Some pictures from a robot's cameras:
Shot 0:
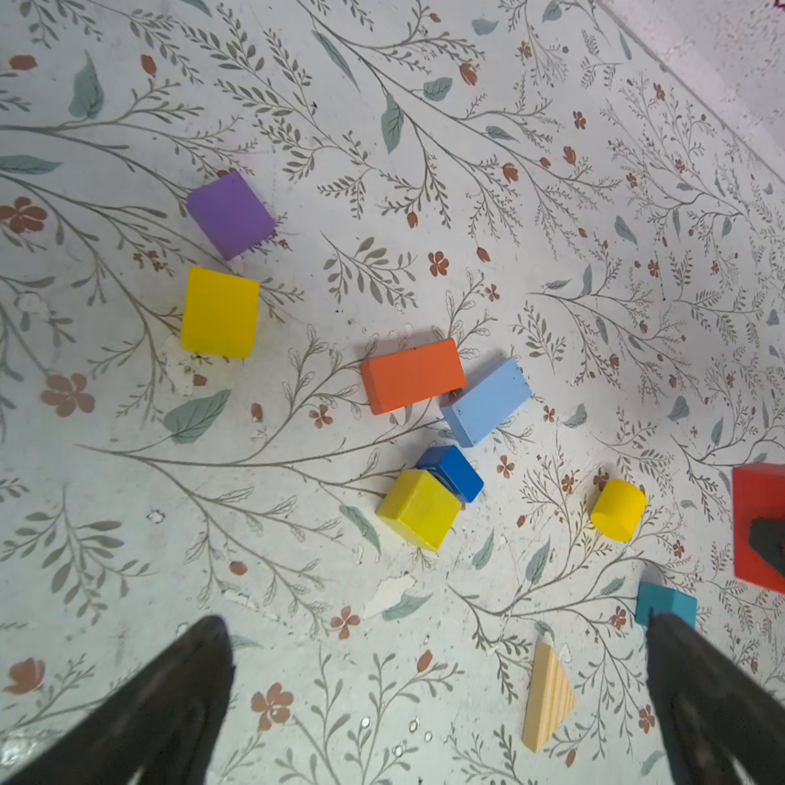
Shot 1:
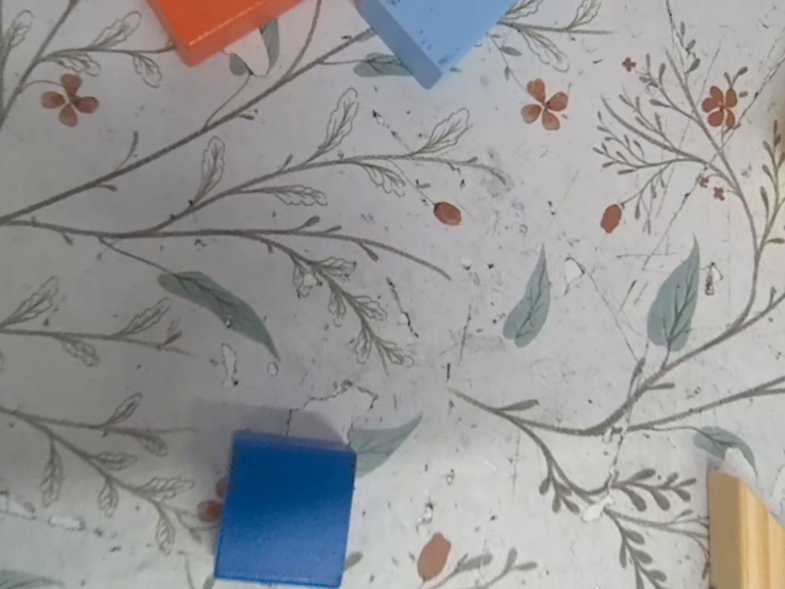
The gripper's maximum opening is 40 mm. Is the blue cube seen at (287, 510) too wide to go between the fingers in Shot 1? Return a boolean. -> false
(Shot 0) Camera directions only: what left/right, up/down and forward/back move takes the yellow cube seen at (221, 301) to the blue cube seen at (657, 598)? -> right: 261 mm / down: 184 mm / forward: 129 mm
